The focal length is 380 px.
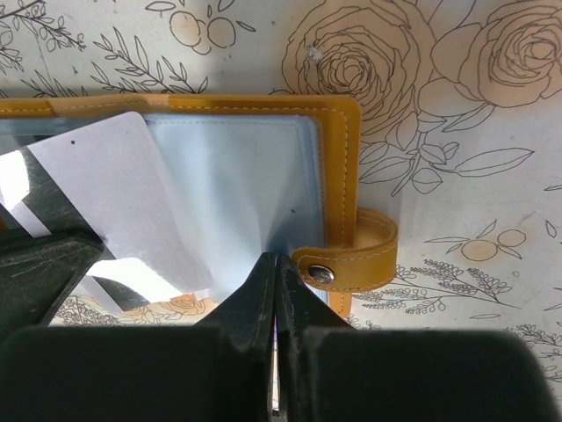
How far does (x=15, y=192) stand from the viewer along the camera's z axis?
0.13 m

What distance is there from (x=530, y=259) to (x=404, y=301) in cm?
4.9

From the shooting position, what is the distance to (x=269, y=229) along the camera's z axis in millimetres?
136

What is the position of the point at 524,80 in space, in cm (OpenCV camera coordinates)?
(6.2, -3.3, 9.6)

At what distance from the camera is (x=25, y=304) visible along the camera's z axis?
13.9cm

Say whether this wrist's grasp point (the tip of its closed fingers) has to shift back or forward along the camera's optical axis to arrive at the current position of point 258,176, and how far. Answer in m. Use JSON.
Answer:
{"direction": "back", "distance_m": 0.027}

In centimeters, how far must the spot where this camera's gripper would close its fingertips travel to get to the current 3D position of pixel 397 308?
5.8

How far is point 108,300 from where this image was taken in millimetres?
175

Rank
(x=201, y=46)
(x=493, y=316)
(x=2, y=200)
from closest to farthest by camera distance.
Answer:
(x=201, y=46) < (x=2, y=200) < (x=493, y=316)

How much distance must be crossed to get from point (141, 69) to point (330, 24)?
0.194ft

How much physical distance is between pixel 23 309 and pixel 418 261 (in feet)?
0.49

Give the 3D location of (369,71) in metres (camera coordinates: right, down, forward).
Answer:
(0.024, -0.038, 0.103)

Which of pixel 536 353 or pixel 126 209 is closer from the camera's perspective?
pixel 126 209

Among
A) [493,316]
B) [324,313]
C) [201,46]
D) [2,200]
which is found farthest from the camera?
[493,316]

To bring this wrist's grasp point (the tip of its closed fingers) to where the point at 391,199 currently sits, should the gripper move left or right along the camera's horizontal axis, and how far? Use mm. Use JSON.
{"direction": "right", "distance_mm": 39}

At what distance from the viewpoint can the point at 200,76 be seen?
11.4 centimetres

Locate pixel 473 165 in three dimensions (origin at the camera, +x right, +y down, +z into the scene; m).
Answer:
(0.058, -0.014, 0.114)

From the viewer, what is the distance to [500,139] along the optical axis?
0.11m

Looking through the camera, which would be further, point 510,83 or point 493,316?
point 493,316

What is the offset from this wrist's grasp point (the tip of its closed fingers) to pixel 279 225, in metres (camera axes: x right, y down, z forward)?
(0.001, -0.015, -0.015)

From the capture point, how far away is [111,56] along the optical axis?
0.12 meters

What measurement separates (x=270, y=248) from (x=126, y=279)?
66 millimetres

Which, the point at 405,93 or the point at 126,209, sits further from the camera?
the point at 126,209

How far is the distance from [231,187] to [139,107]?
0.04 m

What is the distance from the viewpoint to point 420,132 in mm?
111

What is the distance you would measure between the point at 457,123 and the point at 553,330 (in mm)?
104

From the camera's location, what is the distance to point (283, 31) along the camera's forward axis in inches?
3.97
